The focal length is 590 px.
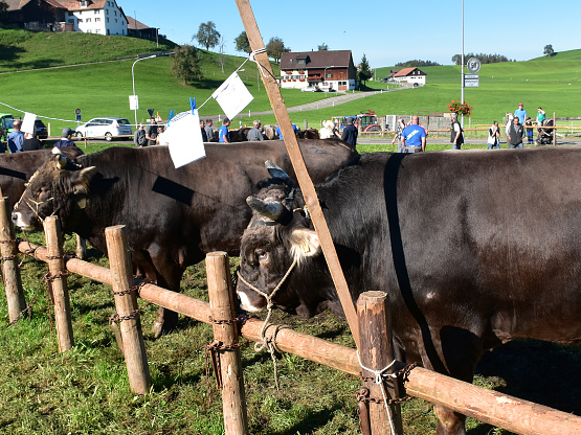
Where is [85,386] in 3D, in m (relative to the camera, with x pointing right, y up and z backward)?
(-1.82, -1.52, -5.43)

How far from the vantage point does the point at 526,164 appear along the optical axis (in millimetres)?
3859

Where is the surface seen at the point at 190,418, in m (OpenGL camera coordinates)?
(-0.79, -1.60, -4.72)

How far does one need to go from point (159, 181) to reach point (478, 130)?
101 ft

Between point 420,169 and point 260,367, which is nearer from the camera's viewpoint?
point 420,169

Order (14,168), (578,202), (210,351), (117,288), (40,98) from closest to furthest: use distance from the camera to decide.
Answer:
(578,202)
(210,351)
(117,288)
(14,168)
(40,98)

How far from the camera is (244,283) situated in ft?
14.2

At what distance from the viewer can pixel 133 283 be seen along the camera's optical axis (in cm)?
518

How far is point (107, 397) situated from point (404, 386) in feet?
10.3

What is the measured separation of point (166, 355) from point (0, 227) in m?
2.61

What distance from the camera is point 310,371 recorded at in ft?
18.0

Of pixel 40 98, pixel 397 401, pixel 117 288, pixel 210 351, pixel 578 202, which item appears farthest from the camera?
pixel 40 98

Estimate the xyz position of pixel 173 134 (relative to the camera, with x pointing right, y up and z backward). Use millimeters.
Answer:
(-917, 659, -4772)

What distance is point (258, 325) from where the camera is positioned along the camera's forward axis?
3.95m

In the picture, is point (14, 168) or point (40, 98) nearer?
point (14, 168)

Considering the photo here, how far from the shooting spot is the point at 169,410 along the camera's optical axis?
16.0 ft

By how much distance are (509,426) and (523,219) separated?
1.55 metres

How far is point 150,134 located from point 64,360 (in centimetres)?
2231

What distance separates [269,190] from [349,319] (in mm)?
1445

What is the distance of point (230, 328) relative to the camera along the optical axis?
4029 mm

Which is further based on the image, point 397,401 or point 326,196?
point 326,196

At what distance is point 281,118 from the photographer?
119 inches

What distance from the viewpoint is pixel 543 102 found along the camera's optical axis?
197 feet
